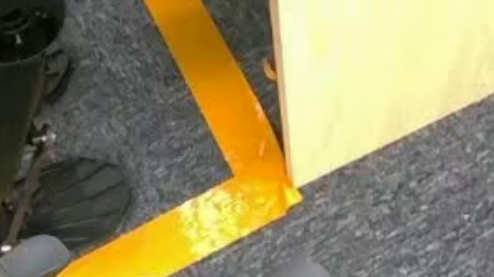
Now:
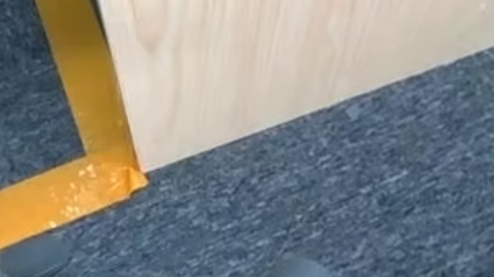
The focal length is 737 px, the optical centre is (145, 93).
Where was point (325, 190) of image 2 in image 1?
[491, 187]
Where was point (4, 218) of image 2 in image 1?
[159, 248]
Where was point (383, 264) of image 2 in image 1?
out of view
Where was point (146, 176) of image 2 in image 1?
[300, 190]
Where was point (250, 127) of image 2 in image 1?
[402, 129]
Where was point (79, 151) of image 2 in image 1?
[226, 173]
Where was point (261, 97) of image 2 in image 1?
[416, 94]
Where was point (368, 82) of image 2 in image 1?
out of view
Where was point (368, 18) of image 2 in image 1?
out of view
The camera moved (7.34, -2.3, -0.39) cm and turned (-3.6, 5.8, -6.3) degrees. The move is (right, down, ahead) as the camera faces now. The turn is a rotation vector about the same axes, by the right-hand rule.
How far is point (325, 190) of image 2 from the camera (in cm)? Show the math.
In image 1: (491, 187)
Lens distortion: small
With the camera's turn undone = (491, 187) rotated by (3.6, -5.8, 6.3) degrees = (393, 169)
Shift in x = 393 − 325 = 68 px
Pixels from centre = 393 − 145 = 248 px
Depth = (focal length × move right − pixels from centre × move ahead) / shift = (737 × 7.34 − 248 × (-0.39)) / 68 = (5409.58 − (-96.72)) / 68 = 5506.3 / 68 = 81.0 cm
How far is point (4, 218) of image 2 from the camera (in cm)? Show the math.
In image 1: (159, 248)
Lens distortion: small
With the camera's turn undone = (159, 248) rotated by (3.6, -5.8, 6.3) degrees = (70, 197)
Shift in x = 70 − 4 = 66 px
Pixels from centre = 70 − 145 = -75 px
Depth = (focal length × move right − pixels from centre × move ahead) / shift = (737 × 7.34 − (-75) × (-0.39)) / 66 = (5409.58 − 29.25) / 66 = 5380.33 / 66 = 81.5 cm
